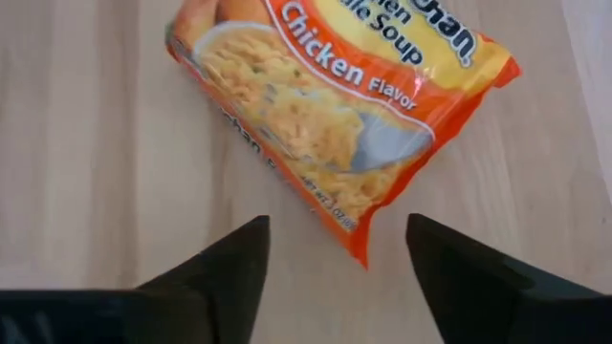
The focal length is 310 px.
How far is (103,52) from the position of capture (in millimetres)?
168

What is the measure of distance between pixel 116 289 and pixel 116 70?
0.114 metres

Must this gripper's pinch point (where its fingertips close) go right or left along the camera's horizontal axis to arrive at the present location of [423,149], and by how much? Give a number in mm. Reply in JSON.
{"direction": "right", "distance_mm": 38}

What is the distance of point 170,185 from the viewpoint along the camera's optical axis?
6.12 inches

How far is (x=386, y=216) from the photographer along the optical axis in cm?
15.2

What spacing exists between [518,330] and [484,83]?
0.106 m

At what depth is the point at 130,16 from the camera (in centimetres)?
17.2

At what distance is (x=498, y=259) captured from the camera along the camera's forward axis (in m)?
0.071

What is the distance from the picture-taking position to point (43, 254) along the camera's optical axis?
0.151 meters

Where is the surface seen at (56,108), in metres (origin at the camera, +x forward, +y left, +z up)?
(0.163, 0.134, 0.035)

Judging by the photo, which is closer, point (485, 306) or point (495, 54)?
point (485, 306)

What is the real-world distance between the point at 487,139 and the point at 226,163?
0.133m

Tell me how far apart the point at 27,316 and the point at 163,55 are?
0.161 m

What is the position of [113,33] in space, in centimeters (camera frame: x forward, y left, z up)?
(17.0, 10.8, 7.8)

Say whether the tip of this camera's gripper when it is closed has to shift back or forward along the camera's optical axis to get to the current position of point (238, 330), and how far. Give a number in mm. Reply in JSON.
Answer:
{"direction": "back", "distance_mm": 35}

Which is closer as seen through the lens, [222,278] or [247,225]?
[222,278]

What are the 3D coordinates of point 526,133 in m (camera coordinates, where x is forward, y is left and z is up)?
(0.157, -0.112, 0.021)

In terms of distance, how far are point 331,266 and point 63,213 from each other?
0.136 meters

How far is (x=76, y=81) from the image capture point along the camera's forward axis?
0.166m

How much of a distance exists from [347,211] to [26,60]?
19.2 centimetres

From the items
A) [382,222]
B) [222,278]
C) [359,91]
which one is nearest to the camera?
[222,278]

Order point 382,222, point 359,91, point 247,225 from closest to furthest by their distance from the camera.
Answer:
point 247,225 < point 359,91 < point 382,222

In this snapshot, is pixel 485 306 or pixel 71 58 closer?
pixel 485 306

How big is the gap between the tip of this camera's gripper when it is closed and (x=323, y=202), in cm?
2.2

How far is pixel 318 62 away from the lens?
0.131 meters

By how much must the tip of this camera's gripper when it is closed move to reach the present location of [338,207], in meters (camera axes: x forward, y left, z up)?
(0.020, -0.002, 0.004)

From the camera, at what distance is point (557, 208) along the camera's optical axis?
0.151m
